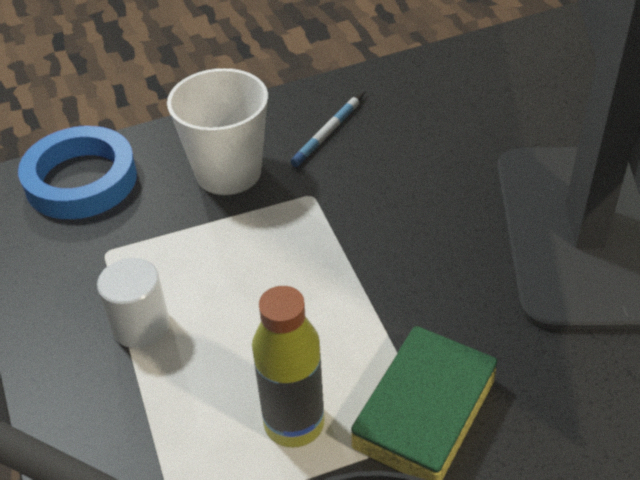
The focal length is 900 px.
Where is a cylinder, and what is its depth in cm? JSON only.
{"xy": [134, 302], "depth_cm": 69.5}
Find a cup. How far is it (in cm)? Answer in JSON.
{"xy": [226, 147], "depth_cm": 80.6}
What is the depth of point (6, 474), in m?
1.555
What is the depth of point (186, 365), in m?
0.721
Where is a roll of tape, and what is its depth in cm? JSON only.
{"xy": [86, 195], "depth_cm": 83.1}
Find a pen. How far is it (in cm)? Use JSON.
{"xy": [326, 131], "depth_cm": 90.7}
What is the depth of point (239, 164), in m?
0.830
